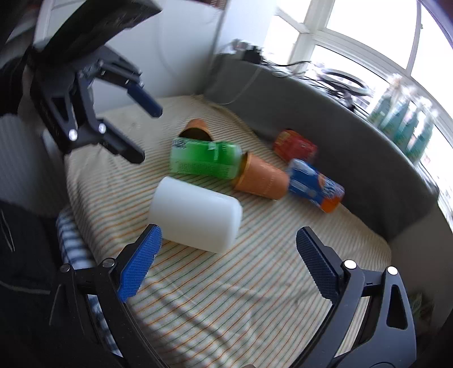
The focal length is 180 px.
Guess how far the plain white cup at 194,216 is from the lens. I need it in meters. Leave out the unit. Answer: 0.167
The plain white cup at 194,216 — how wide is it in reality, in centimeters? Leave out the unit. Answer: 6.5
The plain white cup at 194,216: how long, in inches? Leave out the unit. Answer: 3.7
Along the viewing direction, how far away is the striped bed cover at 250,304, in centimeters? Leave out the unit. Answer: 16.3
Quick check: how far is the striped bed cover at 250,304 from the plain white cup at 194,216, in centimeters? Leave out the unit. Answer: 12.4
